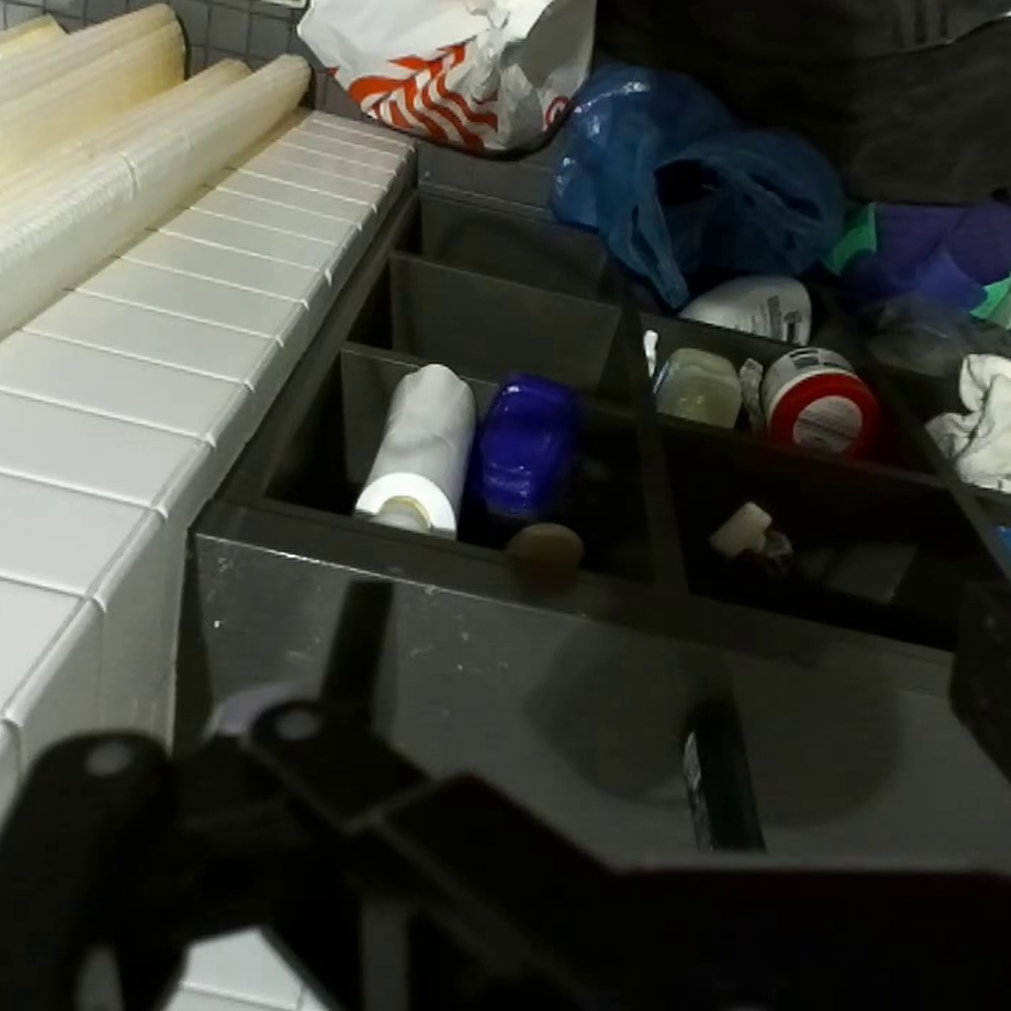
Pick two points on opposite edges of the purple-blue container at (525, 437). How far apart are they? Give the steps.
Real span ≈ 11.5 cm
Opposite edges: (509, 518), (540, 376)
Span in pixels = √((540 - 509)² + (518 - 376)²) = 145 px
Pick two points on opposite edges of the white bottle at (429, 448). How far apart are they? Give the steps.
Real span ≈ 6.1 cm
Opposite edges: (383, 438), (468, 457)
Span in pixels = √((468 - 383)² + (457 - 438)²) = 87 px
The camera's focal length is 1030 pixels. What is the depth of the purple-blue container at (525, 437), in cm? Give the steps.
Depth = focal length · real span / span in pixels = 1030 · 11.5 / 145 = 81.7 cm
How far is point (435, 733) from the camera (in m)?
0.58
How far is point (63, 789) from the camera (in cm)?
10.1
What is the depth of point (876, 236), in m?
1.32
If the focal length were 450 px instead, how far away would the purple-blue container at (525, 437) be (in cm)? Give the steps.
Depth = focal length · real span / span in pixels = 450 · 11.5 / 145 = 35.7 cm
